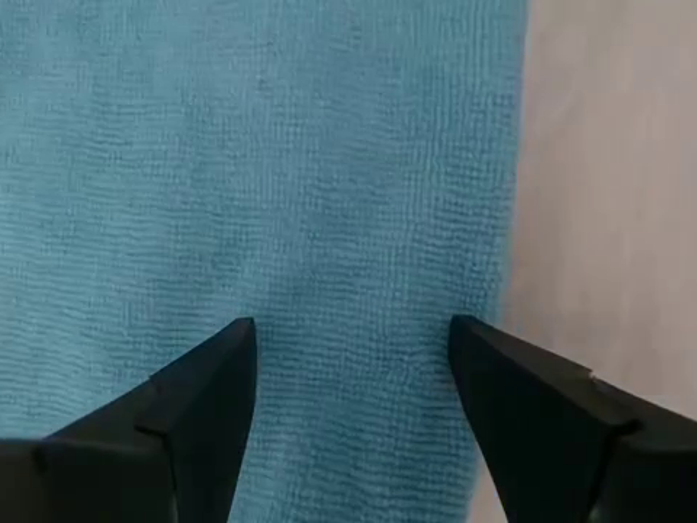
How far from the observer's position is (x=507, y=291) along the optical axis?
11.8 cm

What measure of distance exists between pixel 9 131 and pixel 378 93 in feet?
0.34

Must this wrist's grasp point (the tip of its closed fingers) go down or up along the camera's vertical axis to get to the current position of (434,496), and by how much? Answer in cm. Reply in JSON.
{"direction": "down", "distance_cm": 3.6}

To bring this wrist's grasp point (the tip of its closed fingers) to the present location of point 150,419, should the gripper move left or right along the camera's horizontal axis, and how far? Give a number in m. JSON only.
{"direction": "left", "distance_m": 0.028}

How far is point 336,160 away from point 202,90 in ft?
0.13

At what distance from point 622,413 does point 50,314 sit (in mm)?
131

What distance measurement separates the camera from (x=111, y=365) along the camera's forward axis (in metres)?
0.12

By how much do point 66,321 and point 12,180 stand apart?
43 millimetres

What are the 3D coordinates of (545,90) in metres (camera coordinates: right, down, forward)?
(0.048, -0.042, 0.119)

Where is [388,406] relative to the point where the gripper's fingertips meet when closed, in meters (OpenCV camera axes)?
(0.008, 0.015, 0.005)

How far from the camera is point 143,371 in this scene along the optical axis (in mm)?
119

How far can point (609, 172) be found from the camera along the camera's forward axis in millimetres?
118

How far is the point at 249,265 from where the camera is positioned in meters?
0.12

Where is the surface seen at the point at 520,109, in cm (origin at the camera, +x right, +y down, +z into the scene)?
(4.2, -3.7, 11.9)

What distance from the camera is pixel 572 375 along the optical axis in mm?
78

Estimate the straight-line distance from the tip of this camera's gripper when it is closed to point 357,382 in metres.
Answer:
0.01

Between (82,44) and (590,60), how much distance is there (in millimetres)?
133

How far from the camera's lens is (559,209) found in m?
0.12

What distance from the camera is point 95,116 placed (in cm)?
12.4

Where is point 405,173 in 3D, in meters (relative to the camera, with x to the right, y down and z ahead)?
(0.014, -0.022, 0.119)

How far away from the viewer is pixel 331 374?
4.59 inches

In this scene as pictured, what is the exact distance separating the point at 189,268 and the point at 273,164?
3.5 centimetres
